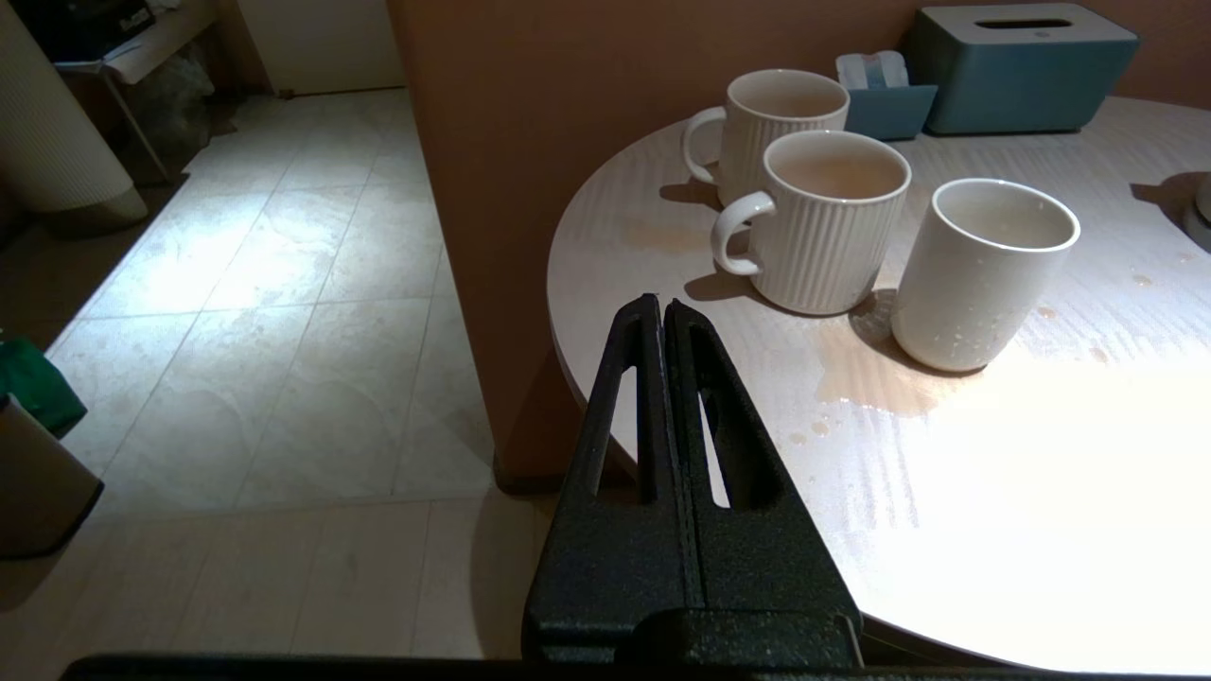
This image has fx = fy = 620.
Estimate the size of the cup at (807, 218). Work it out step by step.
Real size ≈ 13.1 cm
Edges: (774, 302), (842, 131)
Size in the image = sqrt((842 - 774)^2 + (302 - 131)^2) = 184 px
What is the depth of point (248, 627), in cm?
105.8
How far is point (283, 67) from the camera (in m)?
2.655
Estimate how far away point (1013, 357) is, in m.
0.404
